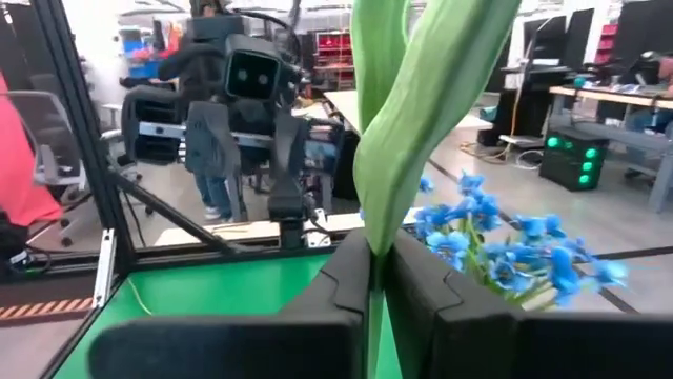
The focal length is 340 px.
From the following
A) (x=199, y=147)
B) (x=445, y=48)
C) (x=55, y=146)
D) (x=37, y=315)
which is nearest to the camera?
(x=445, y=48)

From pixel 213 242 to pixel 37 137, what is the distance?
100.69 inches

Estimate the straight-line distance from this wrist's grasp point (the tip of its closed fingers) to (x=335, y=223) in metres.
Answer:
0.77

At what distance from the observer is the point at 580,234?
2319 millimetres

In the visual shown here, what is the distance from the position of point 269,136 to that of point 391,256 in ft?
0.89

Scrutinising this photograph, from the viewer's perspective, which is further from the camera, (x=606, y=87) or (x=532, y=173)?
(x=532, y=173)

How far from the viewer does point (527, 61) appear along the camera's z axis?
11.272 feet

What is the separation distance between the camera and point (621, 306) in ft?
5.47

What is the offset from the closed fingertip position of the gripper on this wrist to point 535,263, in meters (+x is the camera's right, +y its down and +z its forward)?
(0.161, 0.047, 0.180)

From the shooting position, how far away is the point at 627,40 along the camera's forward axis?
10.296ft

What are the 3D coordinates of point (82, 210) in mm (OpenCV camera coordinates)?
(-2272, 213, 3046)

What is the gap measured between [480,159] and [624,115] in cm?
130.5

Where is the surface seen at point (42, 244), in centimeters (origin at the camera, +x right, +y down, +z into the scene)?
(-219.4, 43.8, 253.7)

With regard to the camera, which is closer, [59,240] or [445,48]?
[445,48]

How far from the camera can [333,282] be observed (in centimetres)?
6.8

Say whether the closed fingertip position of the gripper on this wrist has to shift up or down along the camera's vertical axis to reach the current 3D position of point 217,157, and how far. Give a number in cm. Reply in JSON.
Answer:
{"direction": "up", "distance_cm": 4.4}

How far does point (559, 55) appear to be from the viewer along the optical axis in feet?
11.13

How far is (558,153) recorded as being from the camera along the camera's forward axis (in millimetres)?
3097

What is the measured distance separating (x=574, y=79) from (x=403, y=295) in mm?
3989

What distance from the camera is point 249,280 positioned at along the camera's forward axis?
68.6 cm

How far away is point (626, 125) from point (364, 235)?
3685mm

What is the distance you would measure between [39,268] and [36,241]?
8.188 feet

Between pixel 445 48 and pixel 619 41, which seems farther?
pixel 619 41

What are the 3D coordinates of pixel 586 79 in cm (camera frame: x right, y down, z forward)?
(234.1, -99.4, 314.5)

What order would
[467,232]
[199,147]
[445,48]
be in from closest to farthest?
[445,48] < [199,147] < [467,232]

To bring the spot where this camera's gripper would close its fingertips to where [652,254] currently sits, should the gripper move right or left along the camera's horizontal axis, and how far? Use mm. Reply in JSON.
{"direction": "right", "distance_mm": 1923}

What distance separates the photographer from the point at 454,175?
3412 millimetres
